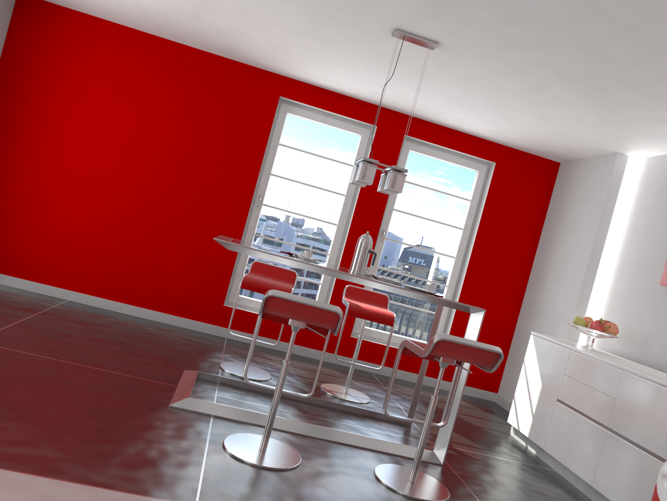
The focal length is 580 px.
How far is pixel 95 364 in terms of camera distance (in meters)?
3.71

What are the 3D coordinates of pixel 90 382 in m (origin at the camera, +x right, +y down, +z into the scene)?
(-1.41, 0.77, 3.36)

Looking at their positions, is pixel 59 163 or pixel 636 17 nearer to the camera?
pixel 636 17

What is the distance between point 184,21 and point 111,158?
4.86 ft

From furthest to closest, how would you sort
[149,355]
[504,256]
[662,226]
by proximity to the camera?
[504,256]
[662,226]
[149,355]

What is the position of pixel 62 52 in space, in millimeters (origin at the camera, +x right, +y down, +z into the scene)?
(-2487, -1812, 5296)

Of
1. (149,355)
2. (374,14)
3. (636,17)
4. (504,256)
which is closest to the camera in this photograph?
(636,17)

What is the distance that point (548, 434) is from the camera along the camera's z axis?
423cm

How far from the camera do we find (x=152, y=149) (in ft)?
17.9

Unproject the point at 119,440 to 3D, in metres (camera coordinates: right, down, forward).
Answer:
(-1.00, 0.88, 2.69)

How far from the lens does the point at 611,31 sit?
3.04 m

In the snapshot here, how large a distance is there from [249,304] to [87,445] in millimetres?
3243

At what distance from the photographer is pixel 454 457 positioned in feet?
12.5

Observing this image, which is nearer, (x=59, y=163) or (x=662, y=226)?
(x=662, y=226)

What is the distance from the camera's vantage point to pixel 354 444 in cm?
348

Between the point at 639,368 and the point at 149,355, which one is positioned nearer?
the point at 639,368

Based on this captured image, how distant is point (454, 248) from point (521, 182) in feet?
3.19

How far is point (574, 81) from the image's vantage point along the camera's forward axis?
382cm

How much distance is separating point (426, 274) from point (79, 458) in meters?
4.20

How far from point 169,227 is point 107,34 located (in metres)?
1.85

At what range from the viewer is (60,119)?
5.32 m

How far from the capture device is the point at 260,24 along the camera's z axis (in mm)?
4358

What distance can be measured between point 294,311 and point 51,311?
2921 mm
